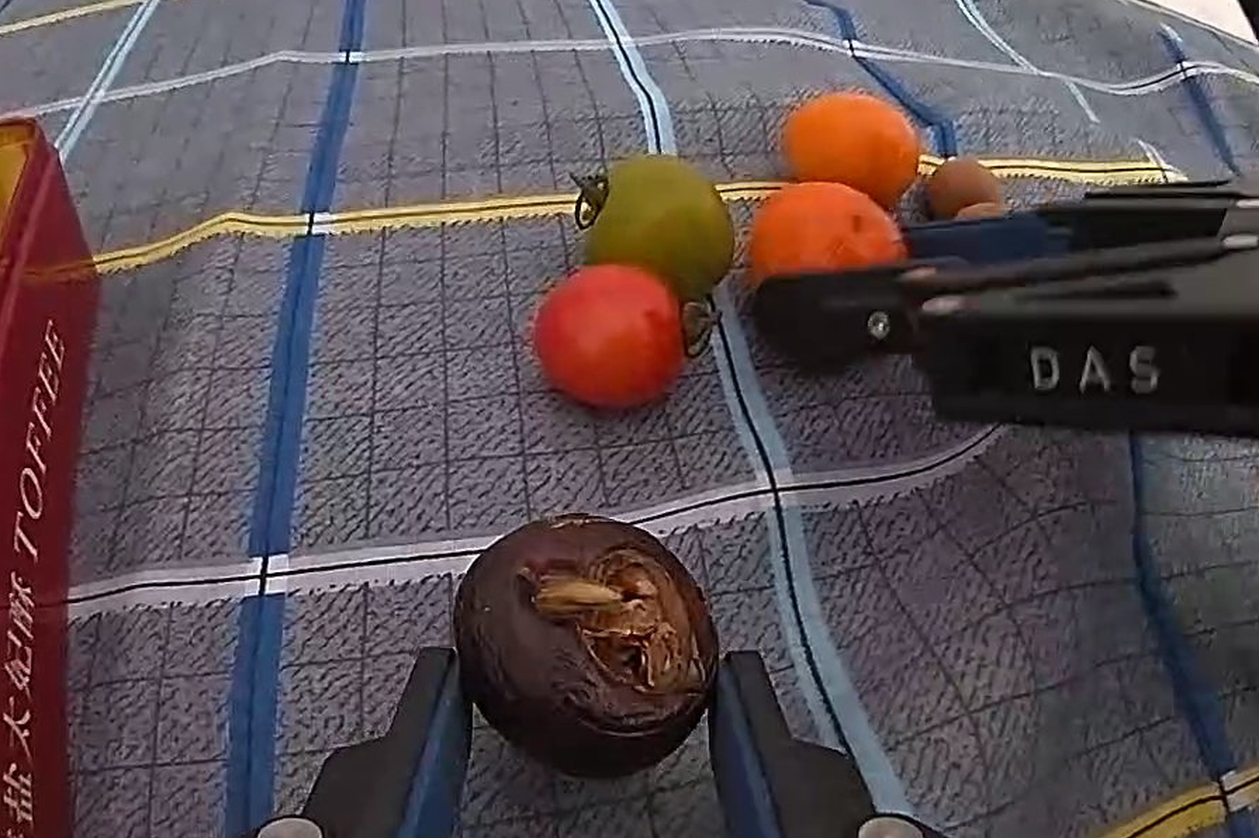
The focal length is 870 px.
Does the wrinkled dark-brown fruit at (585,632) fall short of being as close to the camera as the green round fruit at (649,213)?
no
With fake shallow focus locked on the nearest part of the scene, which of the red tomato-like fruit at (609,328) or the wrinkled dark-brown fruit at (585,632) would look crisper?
the wrinkled dark-brown fruit
